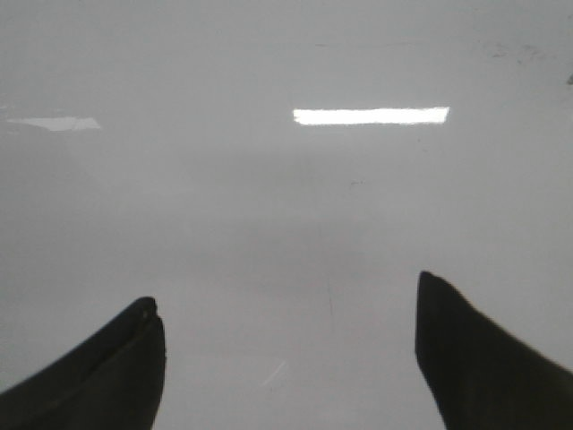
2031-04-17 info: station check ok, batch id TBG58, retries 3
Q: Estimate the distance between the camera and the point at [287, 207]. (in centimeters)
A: 33.7 cm
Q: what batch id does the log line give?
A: the batch id is TBG58.
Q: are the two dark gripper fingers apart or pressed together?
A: they're apart, with a wide gap between them.
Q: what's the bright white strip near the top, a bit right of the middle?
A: looks like a light's reflection
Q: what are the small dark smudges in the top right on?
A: the smudges are on a pale, shiny surface.
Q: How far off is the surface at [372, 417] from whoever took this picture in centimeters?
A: 36.0 cm
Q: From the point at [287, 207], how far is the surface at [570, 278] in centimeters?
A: 21.2 cm
